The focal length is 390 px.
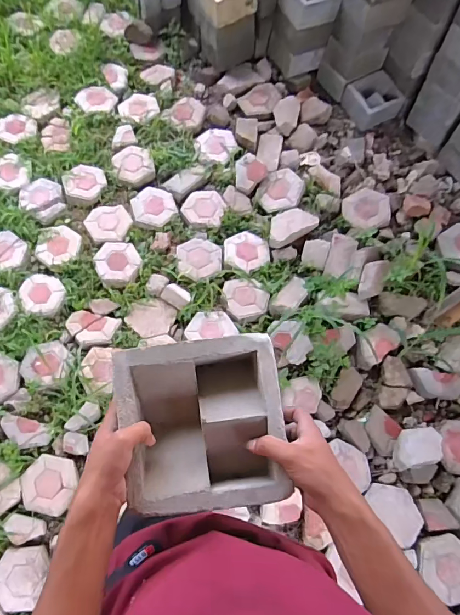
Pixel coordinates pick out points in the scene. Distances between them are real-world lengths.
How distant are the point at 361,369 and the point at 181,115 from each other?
147.2cm

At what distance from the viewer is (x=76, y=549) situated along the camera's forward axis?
0.356 metres

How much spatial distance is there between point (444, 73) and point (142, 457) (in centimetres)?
213.8

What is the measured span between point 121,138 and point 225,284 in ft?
3.071

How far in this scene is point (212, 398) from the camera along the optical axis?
486mm

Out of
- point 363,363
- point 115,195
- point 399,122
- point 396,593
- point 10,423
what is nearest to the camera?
point 396,593

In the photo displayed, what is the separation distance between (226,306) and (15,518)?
1139 mm

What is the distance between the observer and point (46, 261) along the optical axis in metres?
1.686

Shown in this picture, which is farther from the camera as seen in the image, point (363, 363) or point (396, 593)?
point (363, 363)

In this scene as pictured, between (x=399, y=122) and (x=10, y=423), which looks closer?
(x=10, y=423)

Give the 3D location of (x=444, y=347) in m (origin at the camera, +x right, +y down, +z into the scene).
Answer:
(0.846, 0.181, 1.702)

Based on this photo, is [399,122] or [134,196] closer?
[134,196]

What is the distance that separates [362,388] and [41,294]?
137.5cm

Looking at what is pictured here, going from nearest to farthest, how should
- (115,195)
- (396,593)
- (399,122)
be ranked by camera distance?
1. (396,593)
2. (115,195)
3. (399,122)

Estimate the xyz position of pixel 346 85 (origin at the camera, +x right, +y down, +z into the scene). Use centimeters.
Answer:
(52.3, -101.6, 214.7)

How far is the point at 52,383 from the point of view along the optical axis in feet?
4.706

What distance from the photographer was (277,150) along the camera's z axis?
204.1cm

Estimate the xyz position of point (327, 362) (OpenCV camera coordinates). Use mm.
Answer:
(360, 219, 1537)

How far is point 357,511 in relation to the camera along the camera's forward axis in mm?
397

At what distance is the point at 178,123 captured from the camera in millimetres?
2060

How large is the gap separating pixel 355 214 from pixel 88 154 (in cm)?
128.0

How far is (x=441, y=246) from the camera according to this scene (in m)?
1.865

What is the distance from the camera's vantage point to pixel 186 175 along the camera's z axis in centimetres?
198.1
